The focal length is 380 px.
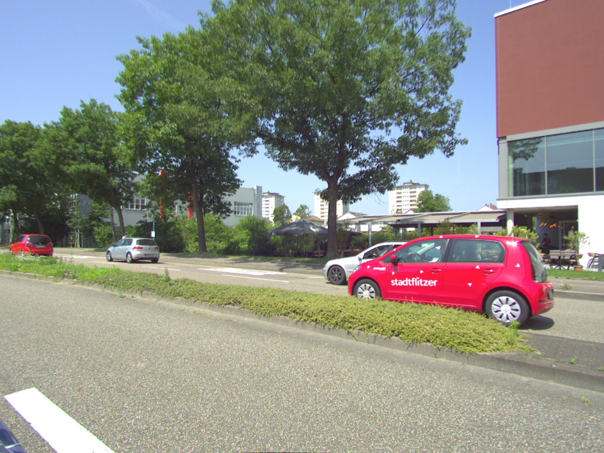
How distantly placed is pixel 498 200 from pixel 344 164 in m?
9.45

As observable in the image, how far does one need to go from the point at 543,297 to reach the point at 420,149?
1095 cm

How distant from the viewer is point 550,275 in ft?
18.7

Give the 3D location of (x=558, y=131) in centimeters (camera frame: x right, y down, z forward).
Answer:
(1353, -487, 2076)

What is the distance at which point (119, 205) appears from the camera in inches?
1396

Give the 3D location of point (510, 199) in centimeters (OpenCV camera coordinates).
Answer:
(1181, -147, 2207)

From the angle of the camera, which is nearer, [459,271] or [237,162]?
[459,271]

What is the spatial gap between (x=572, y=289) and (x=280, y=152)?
19890 mm

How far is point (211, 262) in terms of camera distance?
22.2 meters

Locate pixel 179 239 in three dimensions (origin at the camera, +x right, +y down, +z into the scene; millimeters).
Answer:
(-13210, 1360, 39803)

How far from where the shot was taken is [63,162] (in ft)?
102

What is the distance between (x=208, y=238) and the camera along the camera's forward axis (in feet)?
146

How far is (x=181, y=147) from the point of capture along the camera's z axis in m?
24.1

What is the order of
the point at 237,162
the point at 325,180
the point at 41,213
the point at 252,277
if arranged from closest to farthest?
the point at 252,277 < the point at 325,180 < the point at 237,162 < the point at 41,213

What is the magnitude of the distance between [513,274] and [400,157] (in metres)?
13.5

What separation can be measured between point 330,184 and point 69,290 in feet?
46.1

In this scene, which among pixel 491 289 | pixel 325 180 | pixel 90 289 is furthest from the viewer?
pixel 325 180

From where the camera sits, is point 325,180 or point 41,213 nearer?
point 325,180

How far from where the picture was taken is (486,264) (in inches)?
248

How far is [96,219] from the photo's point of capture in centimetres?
5538

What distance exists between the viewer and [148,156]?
25399 mm

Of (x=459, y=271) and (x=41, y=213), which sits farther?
(x=41, y=213)

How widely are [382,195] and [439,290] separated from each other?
14.2m
